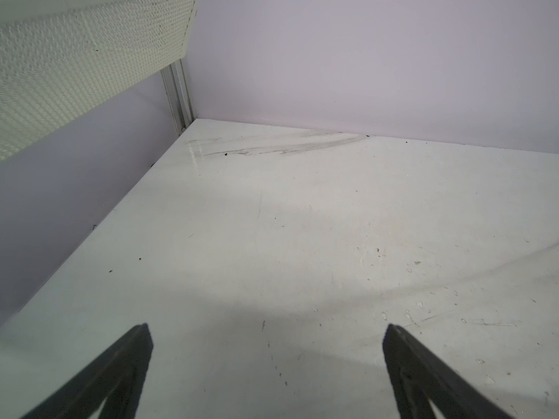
depth from camera for the spot at pixel (2, 336)
(in centimetres)
Close to 17.7 cm.
From the camera, how far is the spot at pixel (407, 40)? (in centimetres)
Roughly 32.9 cm.
How much distance lies between the spot at pixel (17, 377) and the spot at pixel (407, 40), point to point? (in centimetres)
Just about 51.6 cm.
From where this photo was taken, how far away is the spot at pixel (198, 401)? (in centimetres)
Around 15.4 cm.
i need the depth for the spot at pixel (492, 36)
(in centimetres)
The depth is 31.2 cm.
depth from camera for the spot at pixel (193, 336)
(in centimetres)
The depth is 18.1 cm.
The spot at pixel (243, 188) — depth? (in centimetres)
About 30.0 cm.
Camera-to-spot at pixel (17, 377) range? (in centimetres)
About 16.0 cm.
